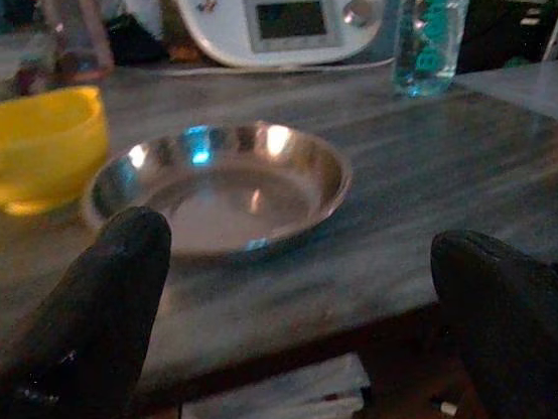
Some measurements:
The point at <407, 36> is at a depth of 429 millimetres.
The worktop at pixel <432, 162> is at a depth of 313 millimetres.
The steel bowl at pixel <219, 185> is at a depth of 287 millimetres.
The point at <511, 298> is at a depth of 71 millimetres.
The point at <108, 19> is at a depth of 587 millimetres.
The point at <283, 44> is at a depth of 521 millimetres.
Between the point at <405, 217> and the point at <153, 26>, the one that lies farther from the camera is the point at <153, 26>.
